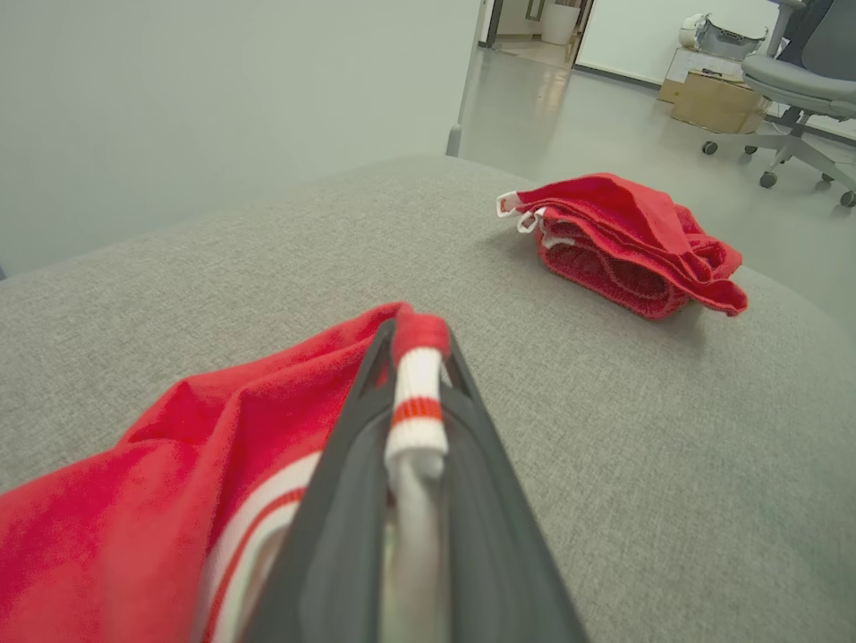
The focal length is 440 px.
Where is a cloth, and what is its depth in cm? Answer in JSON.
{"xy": [624, 243], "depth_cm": 26.6}
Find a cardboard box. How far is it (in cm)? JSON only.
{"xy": [719, 106], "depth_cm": 264.4}
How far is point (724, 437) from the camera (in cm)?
21.3
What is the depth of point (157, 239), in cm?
30.0
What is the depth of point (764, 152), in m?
2.514
